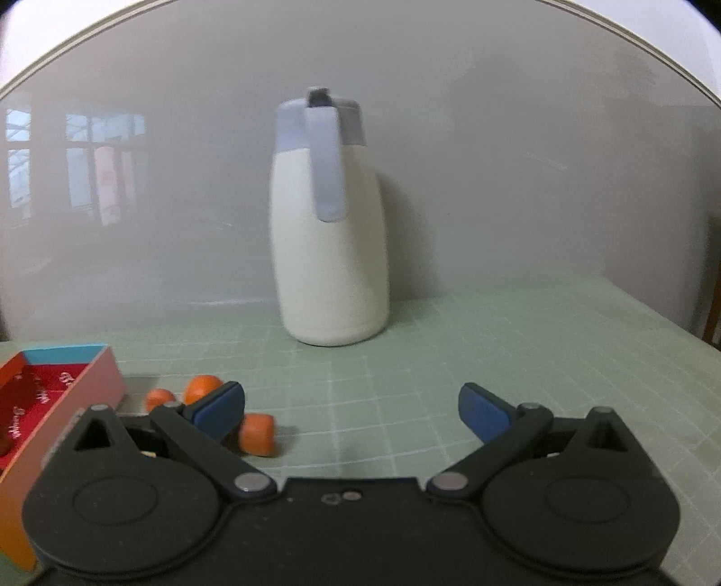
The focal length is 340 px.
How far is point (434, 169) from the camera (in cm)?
42.7
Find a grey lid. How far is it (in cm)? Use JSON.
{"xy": [291, 133], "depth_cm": 29.6}
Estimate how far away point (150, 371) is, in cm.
33.0
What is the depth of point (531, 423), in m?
0.076
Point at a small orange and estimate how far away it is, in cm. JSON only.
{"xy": [201, 383], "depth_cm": 24.6}
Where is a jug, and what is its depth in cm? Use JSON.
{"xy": [326, 208], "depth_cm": 26.3}
